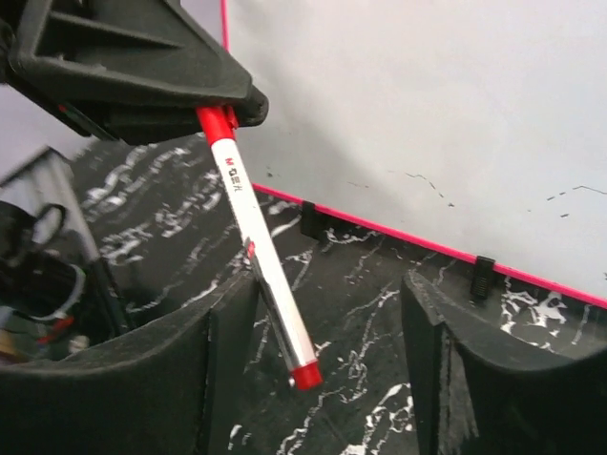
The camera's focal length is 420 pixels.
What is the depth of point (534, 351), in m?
0.077
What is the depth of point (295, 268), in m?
0.384
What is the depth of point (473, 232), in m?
0.297
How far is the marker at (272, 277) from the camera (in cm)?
16.1
